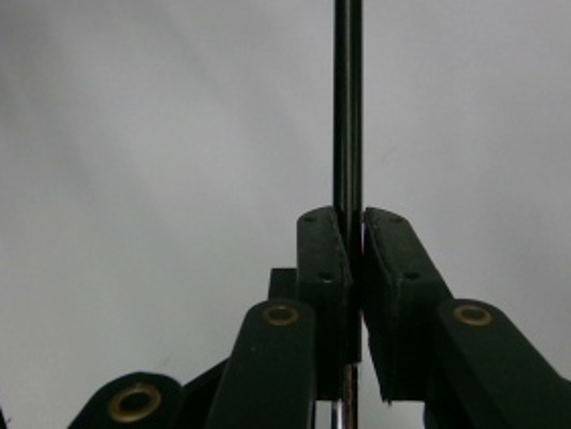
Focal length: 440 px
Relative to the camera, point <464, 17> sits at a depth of 21.8 centimetres.
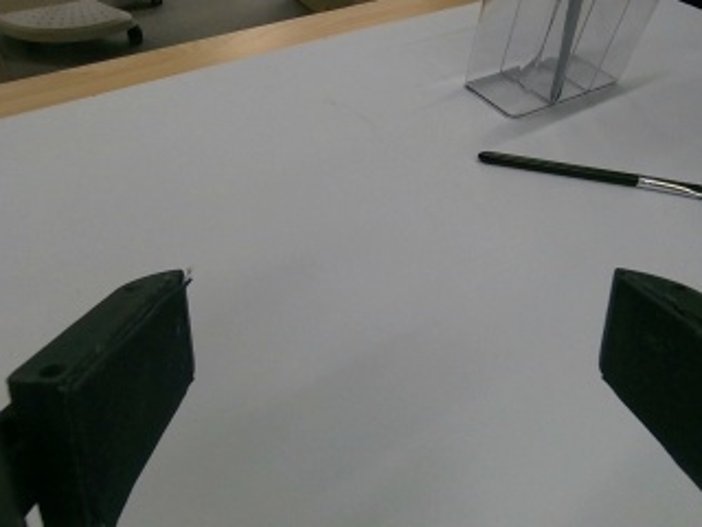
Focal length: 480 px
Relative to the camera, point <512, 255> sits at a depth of 26.5 centimetres.
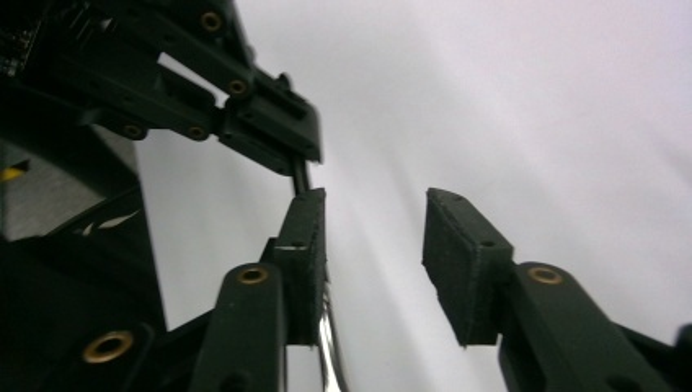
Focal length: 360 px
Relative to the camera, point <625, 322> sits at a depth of 17.4 centimetres.
